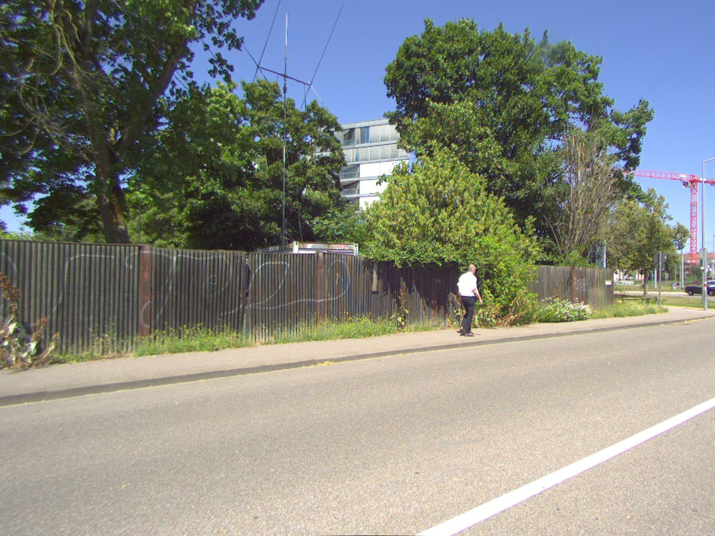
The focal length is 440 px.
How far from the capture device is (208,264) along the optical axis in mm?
9451

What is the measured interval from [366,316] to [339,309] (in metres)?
0.74

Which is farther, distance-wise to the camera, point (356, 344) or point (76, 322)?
point (356, 344)

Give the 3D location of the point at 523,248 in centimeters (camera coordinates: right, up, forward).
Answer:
(675, 76, 1760)

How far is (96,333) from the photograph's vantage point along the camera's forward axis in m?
8.35

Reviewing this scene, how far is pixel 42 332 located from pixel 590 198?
19.7 meters

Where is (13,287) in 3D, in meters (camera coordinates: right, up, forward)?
(-5.63, -0.31, 7.45)

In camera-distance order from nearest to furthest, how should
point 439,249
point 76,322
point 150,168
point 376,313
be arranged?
point 76,322 < point 376,313 < point 439,249 < point 150,168

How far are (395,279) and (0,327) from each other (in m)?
8.60

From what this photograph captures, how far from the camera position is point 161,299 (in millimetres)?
9070

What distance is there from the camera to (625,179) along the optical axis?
961 inches

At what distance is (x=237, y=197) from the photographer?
89.2 feet

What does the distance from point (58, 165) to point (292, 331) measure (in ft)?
35.2

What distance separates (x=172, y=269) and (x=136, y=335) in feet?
4.60

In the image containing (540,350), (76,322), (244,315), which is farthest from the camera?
(244,315)

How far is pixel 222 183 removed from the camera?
28694 millimetres

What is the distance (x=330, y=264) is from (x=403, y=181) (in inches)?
268

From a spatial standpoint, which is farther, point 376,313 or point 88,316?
point 376,313

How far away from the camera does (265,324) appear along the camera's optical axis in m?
10.3

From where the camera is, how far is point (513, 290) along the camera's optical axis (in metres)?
14.1

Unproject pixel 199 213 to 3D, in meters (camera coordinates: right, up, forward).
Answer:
(-10.82, 3.59, 30.59)

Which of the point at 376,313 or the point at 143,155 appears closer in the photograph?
the point at 376,313

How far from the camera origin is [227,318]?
32.2ft
